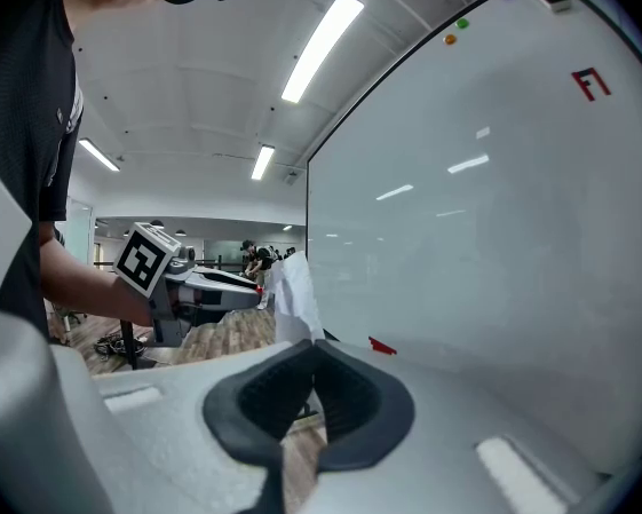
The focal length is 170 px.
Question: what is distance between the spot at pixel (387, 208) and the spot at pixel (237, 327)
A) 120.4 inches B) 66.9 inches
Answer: A

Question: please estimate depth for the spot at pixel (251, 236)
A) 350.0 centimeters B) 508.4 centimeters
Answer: B

